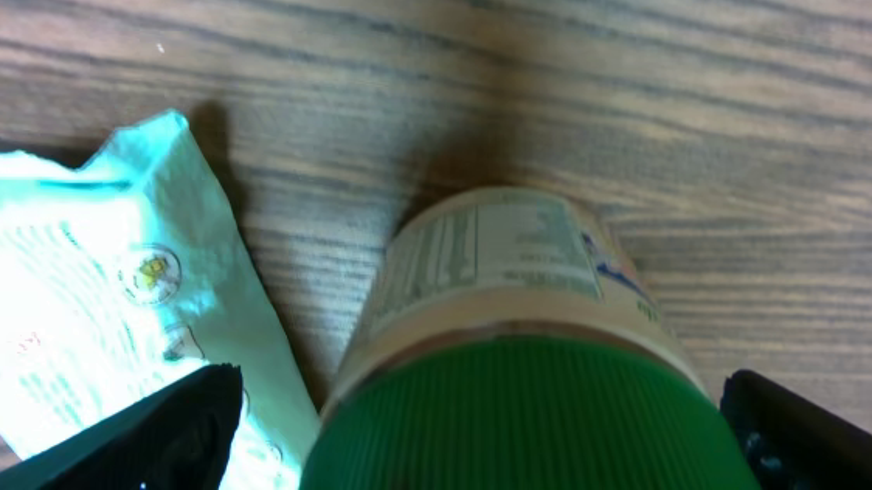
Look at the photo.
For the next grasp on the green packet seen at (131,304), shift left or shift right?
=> Left
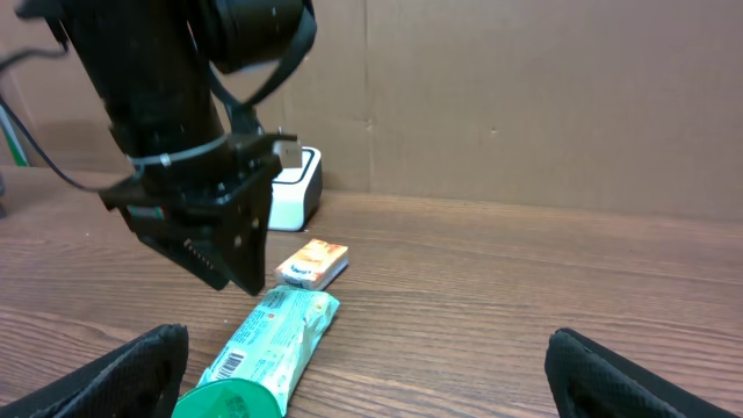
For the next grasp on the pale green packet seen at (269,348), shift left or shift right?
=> Left
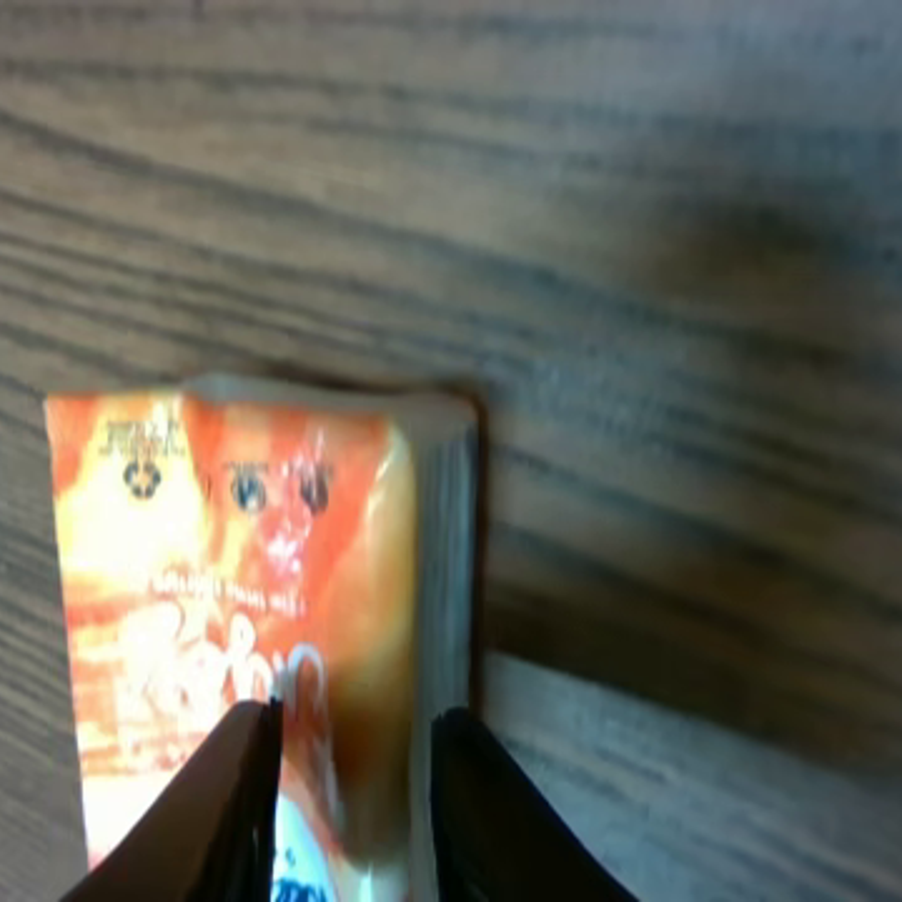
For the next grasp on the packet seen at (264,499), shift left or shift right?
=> Left
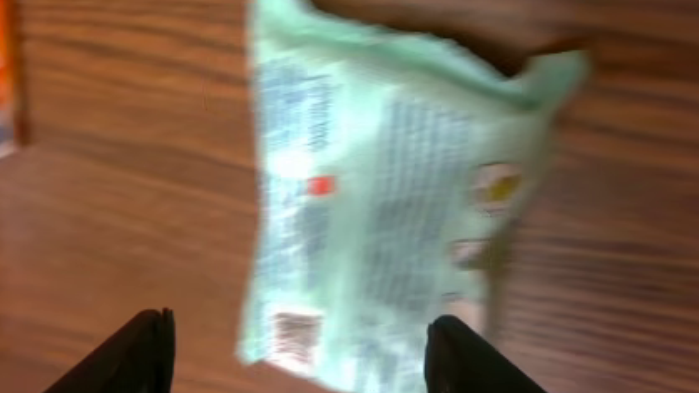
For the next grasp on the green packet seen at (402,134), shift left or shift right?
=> Right
